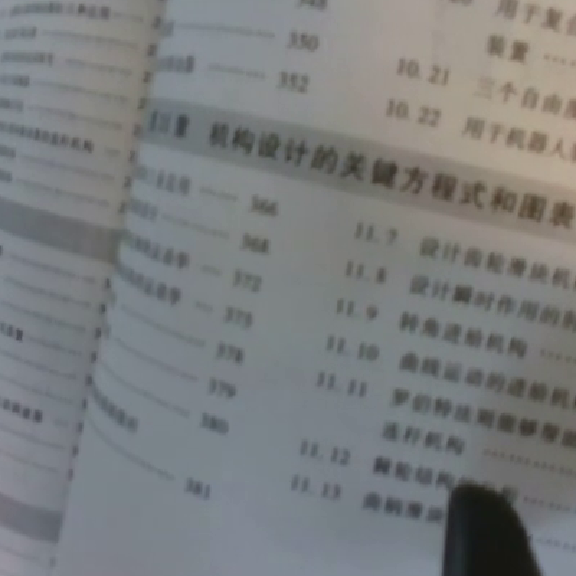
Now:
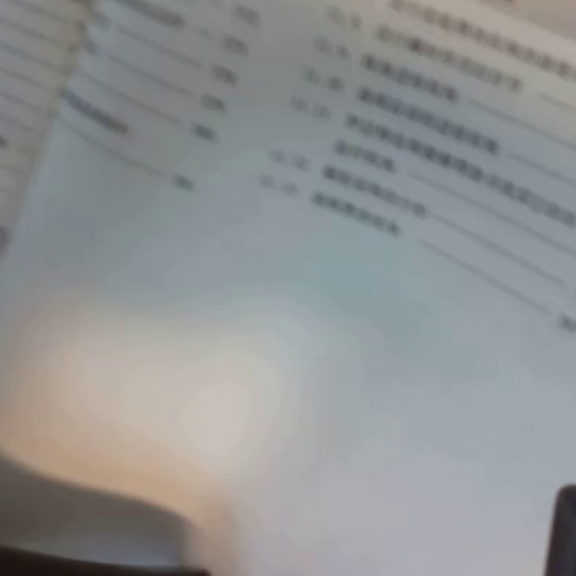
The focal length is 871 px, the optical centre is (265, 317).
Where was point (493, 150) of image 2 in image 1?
out of view
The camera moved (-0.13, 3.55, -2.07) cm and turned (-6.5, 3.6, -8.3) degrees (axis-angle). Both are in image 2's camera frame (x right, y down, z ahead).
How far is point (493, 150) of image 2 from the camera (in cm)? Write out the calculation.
Match in image 1: out of view, so can't triangulate
Estimated depth: about 16.8 cm
